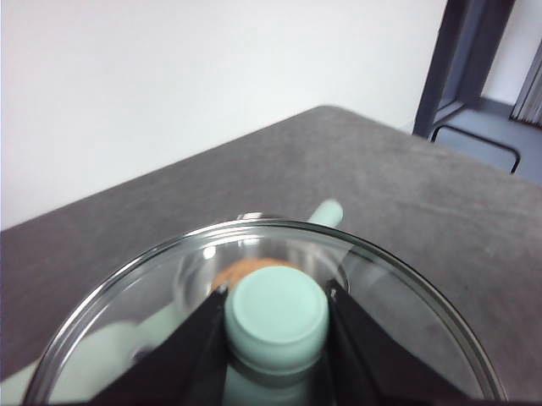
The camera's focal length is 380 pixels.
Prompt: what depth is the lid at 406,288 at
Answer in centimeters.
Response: 16.4

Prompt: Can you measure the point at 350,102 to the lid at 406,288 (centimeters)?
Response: 104.0

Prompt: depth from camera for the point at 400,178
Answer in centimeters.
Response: 74.8

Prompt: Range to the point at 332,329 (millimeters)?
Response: 104

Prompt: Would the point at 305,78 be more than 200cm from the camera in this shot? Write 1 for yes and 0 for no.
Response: 0

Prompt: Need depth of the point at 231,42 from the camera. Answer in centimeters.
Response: 72.3

